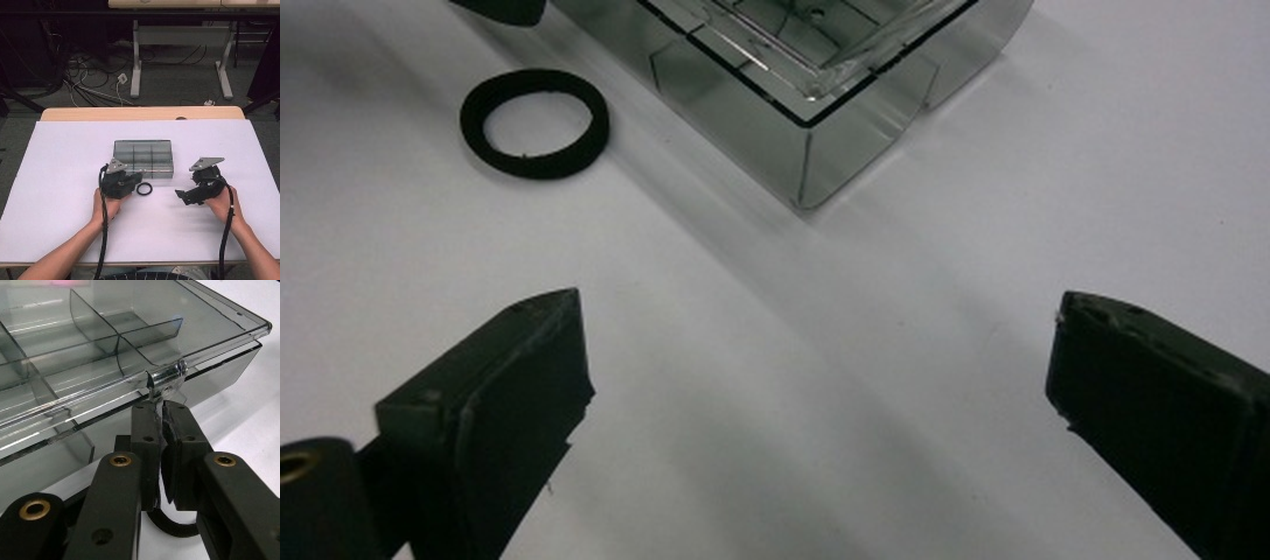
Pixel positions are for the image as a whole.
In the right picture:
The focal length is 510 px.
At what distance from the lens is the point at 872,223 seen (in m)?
0.16

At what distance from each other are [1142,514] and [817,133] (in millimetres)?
123

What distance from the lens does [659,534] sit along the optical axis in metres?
0.12

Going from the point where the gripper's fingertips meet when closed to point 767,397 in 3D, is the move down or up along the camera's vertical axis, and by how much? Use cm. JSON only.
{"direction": "down", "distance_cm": 2.2}

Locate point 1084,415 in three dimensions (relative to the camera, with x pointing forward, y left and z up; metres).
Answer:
(0.082, -0.051, -0.022)

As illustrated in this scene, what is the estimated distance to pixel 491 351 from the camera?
0.07 m

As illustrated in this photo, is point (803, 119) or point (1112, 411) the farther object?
point (803, 119)

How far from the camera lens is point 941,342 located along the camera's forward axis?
14.1 centimetres

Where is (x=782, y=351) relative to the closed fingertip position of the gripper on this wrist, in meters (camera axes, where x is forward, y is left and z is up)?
(0.026, 0.006, -0.011)

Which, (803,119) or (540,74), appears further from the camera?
(540,74)

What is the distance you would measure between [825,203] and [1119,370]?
0.10 meters

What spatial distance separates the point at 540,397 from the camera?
0.07 m

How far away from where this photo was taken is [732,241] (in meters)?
0.15

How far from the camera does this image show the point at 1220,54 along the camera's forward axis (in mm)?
196

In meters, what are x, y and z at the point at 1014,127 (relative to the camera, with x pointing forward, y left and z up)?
(0.176, -0.084, 0.054)

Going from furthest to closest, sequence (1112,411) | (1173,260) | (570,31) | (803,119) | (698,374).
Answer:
(570,31), (1173,260), (698,374), (803,119), (1112,411)

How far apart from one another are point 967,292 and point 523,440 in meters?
0.12

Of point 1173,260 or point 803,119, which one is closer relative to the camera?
point 803,119

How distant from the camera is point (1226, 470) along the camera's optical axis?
0.06m

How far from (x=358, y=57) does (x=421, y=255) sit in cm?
9.2

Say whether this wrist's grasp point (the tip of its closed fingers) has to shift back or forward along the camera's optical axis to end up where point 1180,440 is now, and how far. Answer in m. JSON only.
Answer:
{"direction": "back", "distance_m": 0.045}

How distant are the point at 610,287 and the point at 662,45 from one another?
6.9 centimetres

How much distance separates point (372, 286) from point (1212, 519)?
18.8 cm

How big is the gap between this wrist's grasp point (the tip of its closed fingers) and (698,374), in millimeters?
40

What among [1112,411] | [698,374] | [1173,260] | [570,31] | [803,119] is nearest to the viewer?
[1112,411]

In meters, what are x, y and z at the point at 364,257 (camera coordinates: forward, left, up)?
(0.146, 0.118, 0.007)

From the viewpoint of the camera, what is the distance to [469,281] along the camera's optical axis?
0.14 meters
